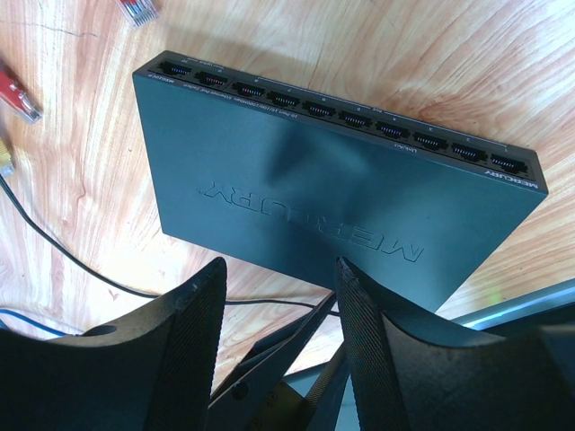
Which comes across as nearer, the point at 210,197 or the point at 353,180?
the point at 353,180

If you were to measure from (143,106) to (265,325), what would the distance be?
0.739 ft

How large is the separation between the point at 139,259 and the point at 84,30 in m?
0.19

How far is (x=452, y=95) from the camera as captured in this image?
0.421 ft

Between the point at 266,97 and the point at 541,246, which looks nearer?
the point at 266,97

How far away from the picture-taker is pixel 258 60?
142mm

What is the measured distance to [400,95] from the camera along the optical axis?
134 mm

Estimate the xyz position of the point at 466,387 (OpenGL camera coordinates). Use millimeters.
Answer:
(26, -25, -49)

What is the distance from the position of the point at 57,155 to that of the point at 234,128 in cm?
15.9

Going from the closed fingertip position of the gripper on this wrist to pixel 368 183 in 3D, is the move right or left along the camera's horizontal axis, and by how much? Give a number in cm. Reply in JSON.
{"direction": "right", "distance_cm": 3.5}

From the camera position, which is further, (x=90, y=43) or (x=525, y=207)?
(x=90, y=43)

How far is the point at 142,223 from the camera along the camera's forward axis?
0.25m

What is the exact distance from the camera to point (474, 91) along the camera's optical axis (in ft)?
0.41

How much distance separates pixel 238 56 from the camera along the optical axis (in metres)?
0.14

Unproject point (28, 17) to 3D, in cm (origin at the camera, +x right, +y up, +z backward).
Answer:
(-11.9, 9.1, -16.0)

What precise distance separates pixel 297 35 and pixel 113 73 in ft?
0.31

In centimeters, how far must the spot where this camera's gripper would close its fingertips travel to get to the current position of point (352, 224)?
3.6

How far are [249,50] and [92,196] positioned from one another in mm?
173

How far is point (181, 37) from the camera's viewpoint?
14.4 cm

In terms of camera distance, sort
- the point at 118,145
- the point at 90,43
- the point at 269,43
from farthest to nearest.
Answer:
the point at 118,145, the point at 90,43, the point at 269,43

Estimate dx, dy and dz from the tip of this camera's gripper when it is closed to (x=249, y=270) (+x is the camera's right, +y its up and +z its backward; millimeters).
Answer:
(-24, -21, -107)

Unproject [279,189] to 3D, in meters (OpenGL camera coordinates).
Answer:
(-0.002, 0.011, -0.154)

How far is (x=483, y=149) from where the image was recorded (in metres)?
0.13

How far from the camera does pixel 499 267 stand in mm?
181

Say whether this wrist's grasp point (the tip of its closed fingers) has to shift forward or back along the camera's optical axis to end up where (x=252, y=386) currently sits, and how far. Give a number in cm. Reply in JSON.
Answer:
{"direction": "forward", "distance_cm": 2.9}

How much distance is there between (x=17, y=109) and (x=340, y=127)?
184 mm

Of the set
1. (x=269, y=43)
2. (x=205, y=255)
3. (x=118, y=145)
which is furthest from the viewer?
(x=205, y=255)
